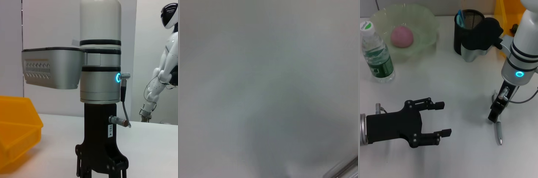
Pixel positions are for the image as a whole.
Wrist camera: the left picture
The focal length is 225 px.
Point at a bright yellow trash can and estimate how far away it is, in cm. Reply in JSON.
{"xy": [7, 129], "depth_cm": 52.9}
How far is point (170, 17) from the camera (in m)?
1.91
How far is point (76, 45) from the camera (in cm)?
80.0
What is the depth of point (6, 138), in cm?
53.0
